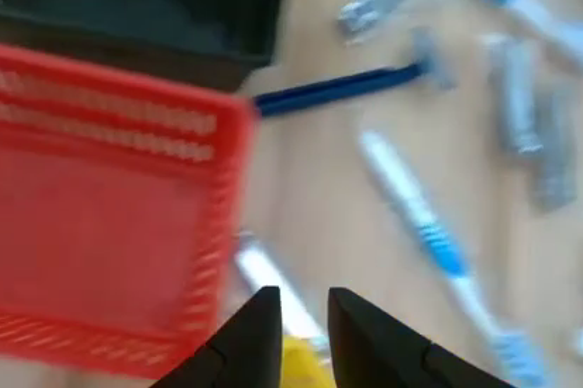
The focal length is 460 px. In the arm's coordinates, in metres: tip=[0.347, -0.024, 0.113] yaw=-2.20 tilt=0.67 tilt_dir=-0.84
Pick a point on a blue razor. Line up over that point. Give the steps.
Blue razor: at (340, 87)
Spot straight below the gripper: (248, 343)
Error right in the picture ≈ 0.048 m
Error up in the picture ≈ 0.138 m
Picture right, in the arm's axes = (cos(yaw), sin(yaw)) = (cos(-2.20), sin(-2.20)) = (-0.589, -0.808)
Picture up, in the arm's axes = (-sin(yaw), cos(yaw)) = (0.808, -0.589)
Move = error right × picture right + error up × picture up = 0.048 × (-0.589, -0.808) + 0.138 × (0.808, -0.589) = (0.083, -0.120) m
Goal = tip + move = (0.347, -0.024) + (0.083, -0.120) = (0.430, -0.144) m
Length of the move = √(0.083² + (-0.120)²) = 0.146 m
Lined up already (within 0.02 m)? 0.146 ≥ 0.02, so no
